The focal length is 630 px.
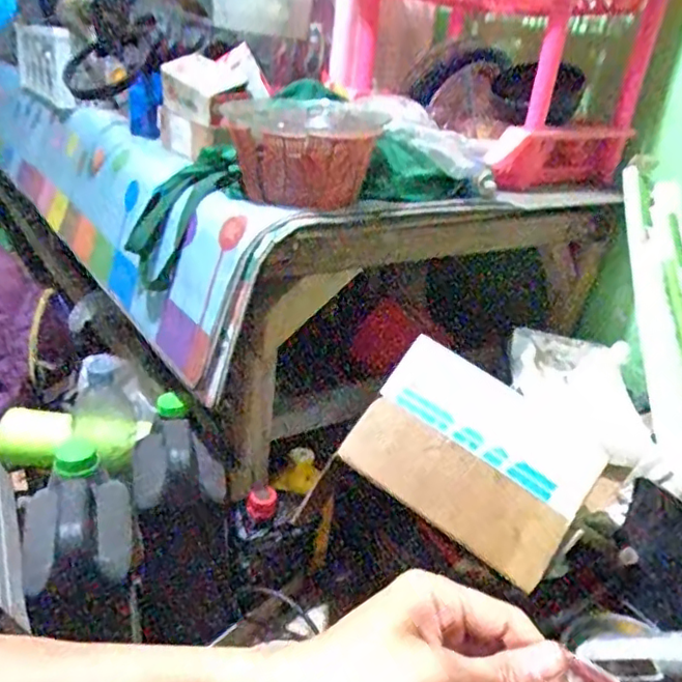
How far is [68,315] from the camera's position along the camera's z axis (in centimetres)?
127.5

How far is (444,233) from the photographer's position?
35.27 inches

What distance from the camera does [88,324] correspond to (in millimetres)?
1290

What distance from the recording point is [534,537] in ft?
2.332

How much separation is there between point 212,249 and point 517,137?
470mm

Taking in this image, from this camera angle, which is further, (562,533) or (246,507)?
(246,507)

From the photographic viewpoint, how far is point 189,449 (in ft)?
2.654

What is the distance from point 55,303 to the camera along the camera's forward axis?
125.6 centimetres

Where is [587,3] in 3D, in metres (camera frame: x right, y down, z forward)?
(0.383, -0.525, 0.981)

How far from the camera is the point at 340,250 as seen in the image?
786 mm

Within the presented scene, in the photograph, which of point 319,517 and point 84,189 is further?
point 84,189

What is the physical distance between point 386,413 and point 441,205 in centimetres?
29.6

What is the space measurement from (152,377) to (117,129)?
0.457m

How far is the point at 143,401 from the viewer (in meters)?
1.088

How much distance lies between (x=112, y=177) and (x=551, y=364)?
827 mm

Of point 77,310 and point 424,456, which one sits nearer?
point 424,456

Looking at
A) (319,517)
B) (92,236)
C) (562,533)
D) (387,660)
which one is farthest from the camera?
(92,236)

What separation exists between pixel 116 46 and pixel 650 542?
1.157 meters

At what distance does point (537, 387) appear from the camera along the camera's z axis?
106.5 centimetres

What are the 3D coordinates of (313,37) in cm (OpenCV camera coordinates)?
(-5.2, -57.2, 119.0)

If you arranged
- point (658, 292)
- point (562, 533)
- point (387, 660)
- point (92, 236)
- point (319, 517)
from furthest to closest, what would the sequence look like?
point (92, 236) > point (658, 292) > point (319, 517) > point (562, 533) > point (387, 660)

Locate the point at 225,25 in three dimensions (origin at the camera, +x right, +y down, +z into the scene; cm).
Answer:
(-19.9, -54.3, 108.6)

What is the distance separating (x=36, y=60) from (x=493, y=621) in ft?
5.273
